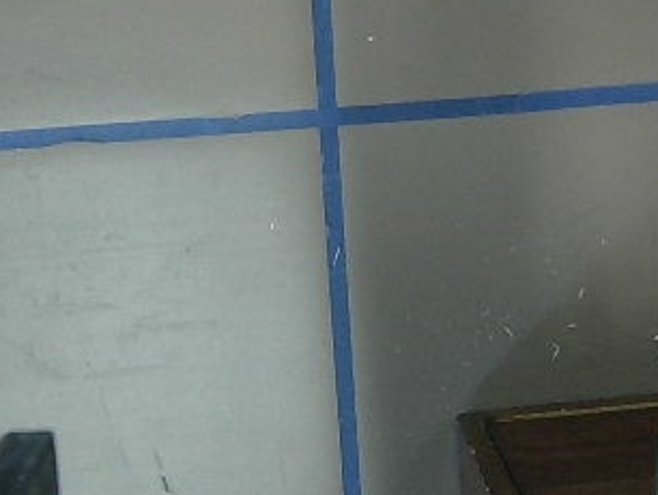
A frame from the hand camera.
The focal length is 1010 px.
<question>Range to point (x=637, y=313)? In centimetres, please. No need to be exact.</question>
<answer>54 cm</answer>
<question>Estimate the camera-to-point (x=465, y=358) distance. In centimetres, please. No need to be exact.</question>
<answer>55 cm</answer>
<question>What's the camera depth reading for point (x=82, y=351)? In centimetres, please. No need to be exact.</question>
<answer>54 cm</answer>
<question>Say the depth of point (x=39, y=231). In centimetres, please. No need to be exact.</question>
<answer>53 cm</answer>
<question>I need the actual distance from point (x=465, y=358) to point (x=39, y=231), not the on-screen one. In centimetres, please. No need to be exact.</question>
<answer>24 cm</answer>
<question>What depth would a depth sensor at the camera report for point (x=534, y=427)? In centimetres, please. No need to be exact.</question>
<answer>53 cm</answer>
